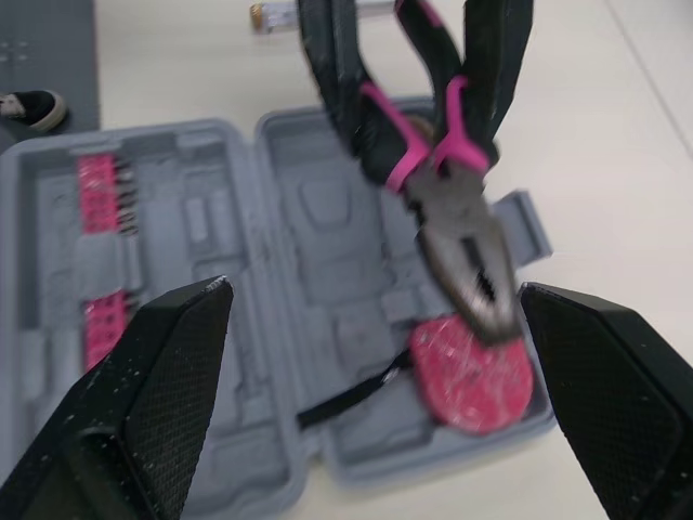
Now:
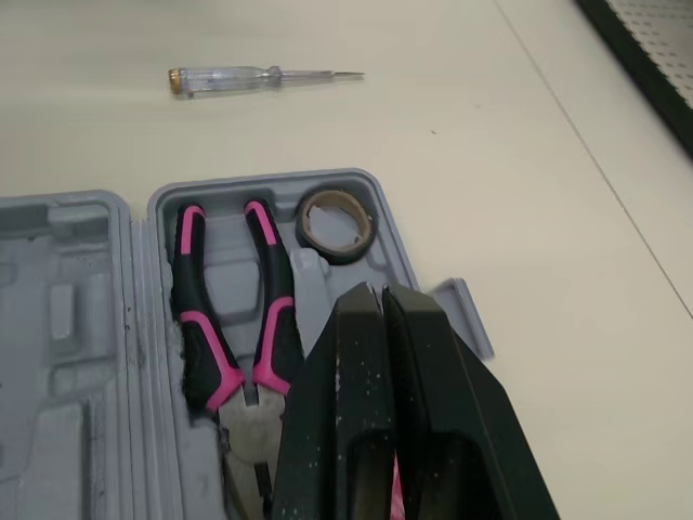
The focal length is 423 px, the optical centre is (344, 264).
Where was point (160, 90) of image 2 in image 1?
[242, 26]
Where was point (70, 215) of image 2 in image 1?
[193, 140]
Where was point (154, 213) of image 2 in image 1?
[260, 137]
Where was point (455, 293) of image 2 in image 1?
[519, 204]
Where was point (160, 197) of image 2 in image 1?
[264, 124]
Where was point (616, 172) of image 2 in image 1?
[670, 93]
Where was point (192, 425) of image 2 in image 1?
[309, 305]
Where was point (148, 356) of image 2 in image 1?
[271, 253]
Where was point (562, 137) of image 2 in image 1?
[617, 59]
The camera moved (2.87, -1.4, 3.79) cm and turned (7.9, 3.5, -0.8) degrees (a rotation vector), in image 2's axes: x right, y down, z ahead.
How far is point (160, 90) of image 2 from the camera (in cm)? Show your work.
Match in image 1: (242, 26)
Lens distortion: small
Corrected for the turn = (242, 26) rotated by (-7.9, -3.5, 0.8) degrees = (225, 93)
Parallax in x = 225 − 160 = 65 px
Pixels from centre = 225 − 344 = -119 px
Depth = (focal length × move right − pixels from centre × move ahead) ÷ parallax = (423 × 2.87 − (-119) × 3.79) ÷ 65 = (1214.01 − (-451.01)) ÷ 65 = 1665.02 ÷ 65 = 25.6 cm
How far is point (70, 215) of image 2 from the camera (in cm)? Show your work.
Match in image 1: (193, 140)
Lens distortion: small
Corrected for the turn = (193, 140) rotated by (-7.9, -3.5, 0.8) degrees = (170, 197)
Parallax in x = 170 − 70 = 100 px
Pixels from centre = 170 − 344 = -174 px
Depth = (focal length × move right − pixels from centre × move ahead) ÷ parallax = (423 × 2.87 − (-174) × 3.79) ÷ 100 = (1214.01 − (-659.46)) ÷ 100 = 1873.47 ÷ 100 = 18.7 cm
